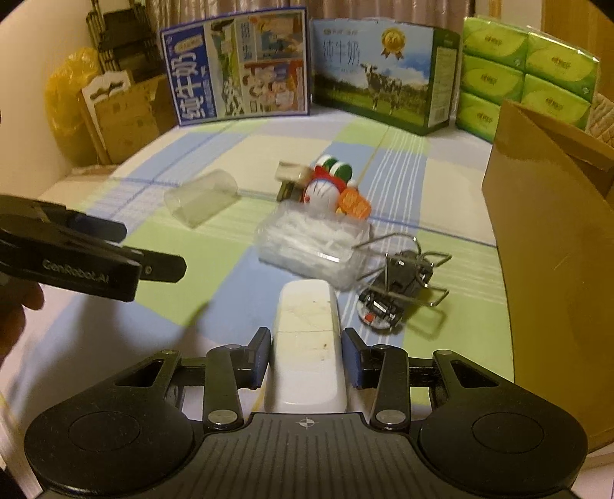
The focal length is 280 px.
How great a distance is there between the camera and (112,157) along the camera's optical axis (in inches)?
43.44

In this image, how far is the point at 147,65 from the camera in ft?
4.411

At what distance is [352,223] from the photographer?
9.35 inches

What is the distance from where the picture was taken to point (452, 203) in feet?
0.981

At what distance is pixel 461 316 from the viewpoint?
0.198 meters

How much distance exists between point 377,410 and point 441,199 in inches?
11.95

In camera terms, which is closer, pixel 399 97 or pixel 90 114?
pixel 399 97

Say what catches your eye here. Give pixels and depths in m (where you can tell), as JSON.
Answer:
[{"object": "cardboard box", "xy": [556, 250]}, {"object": "white plastic case", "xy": [307, 345], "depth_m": 0.131}, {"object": "checked bed", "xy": [191, 307], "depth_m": 0.215}]

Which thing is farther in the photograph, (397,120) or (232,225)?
(397,120)

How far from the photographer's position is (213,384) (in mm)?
71

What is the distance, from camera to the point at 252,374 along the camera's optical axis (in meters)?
0.090

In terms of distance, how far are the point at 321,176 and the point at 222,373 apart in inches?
8.83

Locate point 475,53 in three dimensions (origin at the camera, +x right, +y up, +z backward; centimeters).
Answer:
(31.2, 39.0, -34.9)

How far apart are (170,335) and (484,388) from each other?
0.665ft

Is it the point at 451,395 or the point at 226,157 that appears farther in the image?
the point at 226,157

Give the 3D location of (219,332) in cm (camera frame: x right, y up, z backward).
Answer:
(-6.2, -4.8, -19.9)

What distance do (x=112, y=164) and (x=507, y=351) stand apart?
1582mm

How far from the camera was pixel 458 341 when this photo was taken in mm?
183
